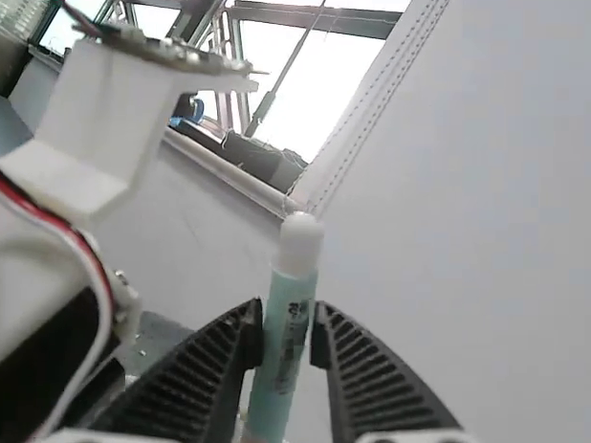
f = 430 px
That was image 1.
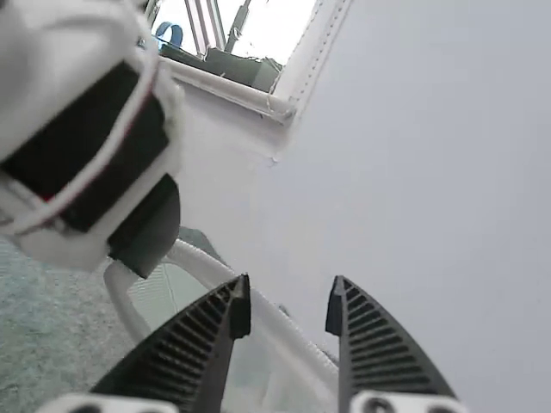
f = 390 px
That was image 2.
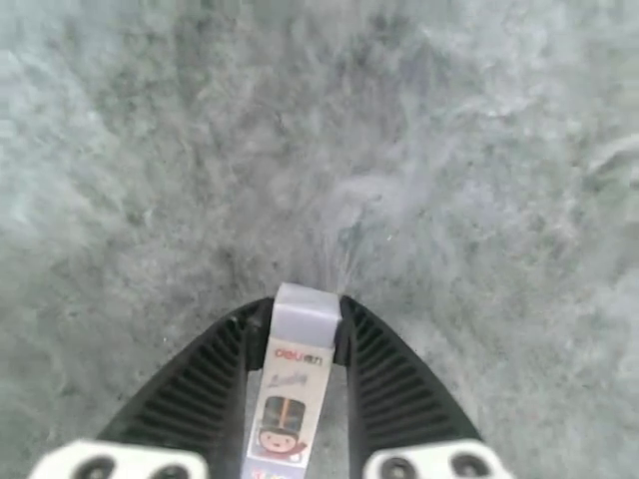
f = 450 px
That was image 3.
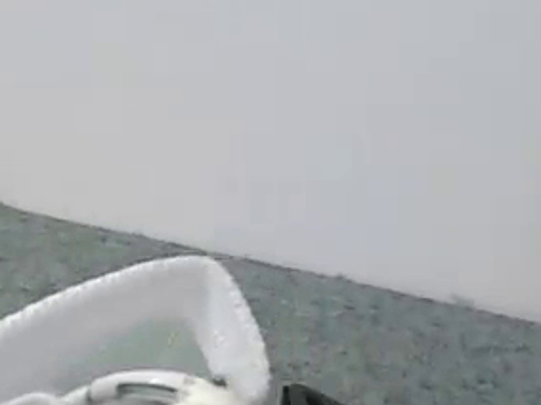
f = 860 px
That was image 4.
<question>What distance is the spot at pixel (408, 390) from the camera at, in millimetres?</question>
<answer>It's about 416 millimetres away.</answer>
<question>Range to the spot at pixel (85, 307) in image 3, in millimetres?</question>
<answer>Its depth is about 152 millimetres.</answer>
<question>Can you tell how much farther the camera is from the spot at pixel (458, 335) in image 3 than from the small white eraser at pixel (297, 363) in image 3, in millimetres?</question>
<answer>Roughly 34 millimetres.</answer>
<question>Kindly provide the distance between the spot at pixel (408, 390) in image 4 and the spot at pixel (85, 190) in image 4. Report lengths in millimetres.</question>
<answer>approx 226 millimetres</answer>
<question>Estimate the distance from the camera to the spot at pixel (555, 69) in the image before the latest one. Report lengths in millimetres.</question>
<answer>Estimated at 135 millimetres.</answer>
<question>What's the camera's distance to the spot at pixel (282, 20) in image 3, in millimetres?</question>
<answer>131 millimetres.</answer>
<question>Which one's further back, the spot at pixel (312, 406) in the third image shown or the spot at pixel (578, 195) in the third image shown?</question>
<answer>The spot at pixel (578, 195) in the third image shown lies farther out.</answer>
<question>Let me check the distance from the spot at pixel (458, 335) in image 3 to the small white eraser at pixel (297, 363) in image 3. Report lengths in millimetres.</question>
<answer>That's roughly 63 millimetres.</answer>
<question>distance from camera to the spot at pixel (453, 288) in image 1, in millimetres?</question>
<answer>438 millimetres or so.</answer>
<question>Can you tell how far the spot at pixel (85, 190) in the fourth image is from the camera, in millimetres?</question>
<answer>It's roughly 517 millimetres from the lens.</answer>
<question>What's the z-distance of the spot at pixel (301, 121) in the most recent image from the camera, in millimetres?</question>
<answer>Looks like 453 millimetres.</answer>
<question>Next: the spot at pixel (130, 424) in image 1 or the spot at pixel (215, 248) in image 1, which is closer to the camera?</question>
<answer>The nearer one is the spot at pixel (130, 424) in image 1.</answer>
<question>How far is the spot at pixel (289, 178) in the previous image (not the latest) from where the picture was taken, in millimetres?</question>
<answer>The camera is 142 millimetres from the spot at pixel (289, 178) in the previous image (not the latest).</answer>
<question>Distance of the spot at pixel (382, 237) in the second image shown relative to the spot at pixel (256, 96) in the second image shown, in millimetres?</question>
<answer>About 270 millimetres, straight-line.</answer>
